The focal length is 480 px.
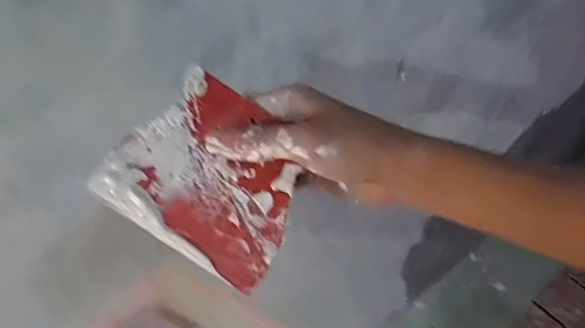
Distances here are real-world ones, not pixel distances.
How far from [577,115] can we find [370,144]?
1.104m

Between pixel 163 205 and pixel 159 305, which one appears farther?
pixel 159 305

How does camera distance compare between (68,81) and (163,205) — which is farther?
(68,81)

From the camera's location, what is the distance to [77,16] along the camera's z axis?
0.375 metres

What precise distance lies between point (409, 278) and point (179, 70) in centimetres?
112.1

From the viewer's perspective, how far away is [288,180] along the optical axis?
32.2cm

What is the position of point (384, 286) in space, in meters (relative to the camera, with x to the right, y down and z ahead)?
(0.267, 0.356, 1.405)

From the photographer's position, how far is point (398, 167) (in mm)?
312

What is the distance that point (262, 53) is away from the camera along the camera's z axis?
517 millimetres

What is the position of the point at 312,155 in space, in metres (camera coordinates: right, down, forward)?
(0.012, -0.005, 0.292)

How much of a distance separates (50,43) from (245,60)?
18.7cm

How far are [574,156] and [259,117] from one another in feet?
3.983

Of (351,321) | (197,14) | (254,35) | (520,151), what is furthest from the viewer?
(351,321)

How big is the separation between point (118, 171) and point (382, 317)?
1240mm

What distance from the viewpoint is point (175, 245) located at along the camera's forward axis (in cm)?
30.8

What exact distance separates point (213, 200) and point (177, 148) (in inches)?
1.62

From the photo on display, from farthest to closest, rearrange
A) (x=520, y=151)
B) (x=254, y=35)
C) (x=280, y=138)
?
(x=520, y=151) → (x=254, y=35) → (x=280, y=138)

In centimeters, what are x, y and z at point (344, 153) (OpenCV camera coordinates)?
(3.2, -0.6, 29.6)

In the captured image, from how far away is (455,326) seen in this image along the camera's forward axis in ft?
4.423

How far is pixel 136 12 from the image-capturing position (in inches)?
15.86

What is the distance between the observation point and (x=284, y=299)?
139.9 cm

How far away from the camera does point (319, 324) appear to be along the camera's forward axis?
4.579 feet

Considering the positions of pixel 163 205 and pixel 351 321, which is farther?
pixel 351 321
